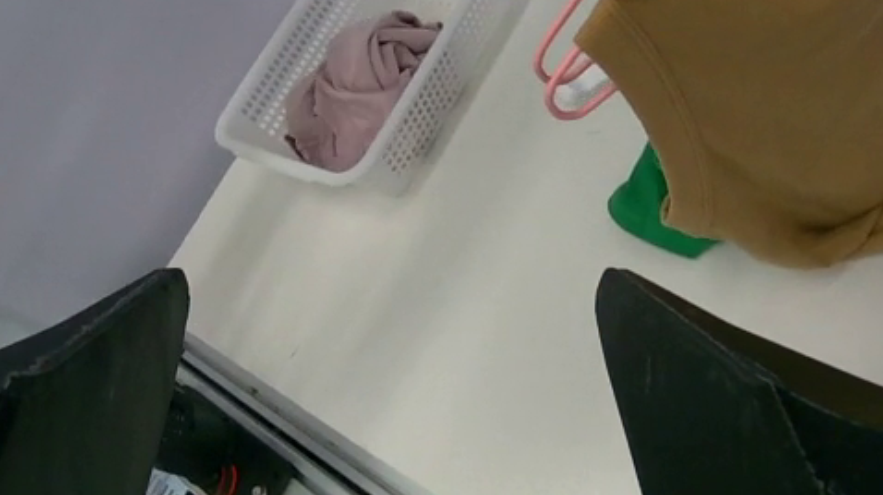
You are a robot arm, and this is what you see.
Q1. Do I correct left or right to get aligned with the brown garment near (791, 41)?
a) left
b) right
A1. b)

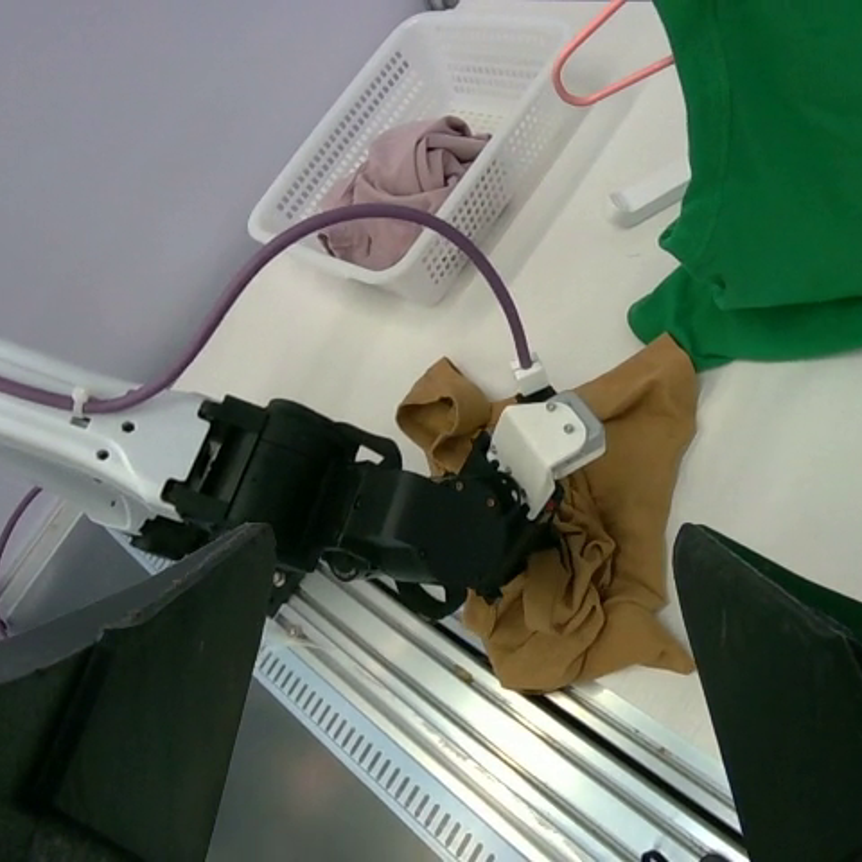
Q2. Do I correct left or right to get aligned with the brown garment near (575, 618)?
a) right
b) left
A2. a)

